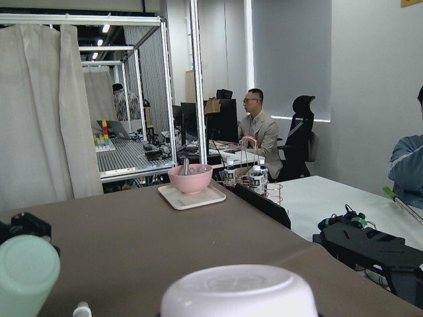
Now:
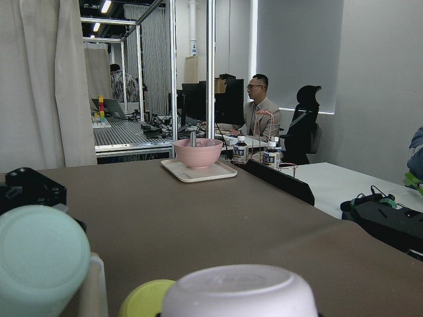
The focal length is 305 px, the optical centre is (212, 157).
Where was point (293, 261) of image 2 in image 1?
hidden
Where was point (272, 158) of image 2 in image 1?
[257, 181]
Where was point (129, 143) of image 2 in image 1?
[131, 167]
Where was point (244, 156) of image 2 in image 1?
[233, 179]
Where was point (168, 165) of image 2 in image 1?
[164, 191]
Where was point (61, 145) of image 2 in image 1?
[69, 174]
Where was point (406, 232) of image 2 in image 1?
[362, 253]
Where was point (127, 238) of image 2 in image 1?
[123, 269]
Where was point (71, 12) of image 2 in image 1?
[71, 51]
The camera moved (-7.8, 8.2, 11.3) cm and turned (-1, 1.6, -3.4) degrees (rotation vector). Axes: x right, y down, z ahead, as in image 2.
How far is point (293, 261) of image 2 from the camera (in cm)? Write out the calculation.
Match in image 1: hidden, so can't triangulate
Estimated depth ≈ 56.4 cm
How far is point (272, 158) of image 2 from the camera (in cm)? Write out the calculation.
Match in image 1: (257, 181)
Lens distortion: small
Corrected for the turn = (257, 181) rotated by (1, -1.6, 3.4) degrees = (247, 178)
Disparity in x = 247 - 272 = -25 px
Pixels from centre = 247 - 212 = 35 px
Depth = (focal length · move right - pixels from centre · move ahead) / disparity = (305 · (-7.8) - 35 · 11.3) / (-25) = (-2379 - 395.5) / (-25) = -2774.5 / (-25) = 111.0 cm
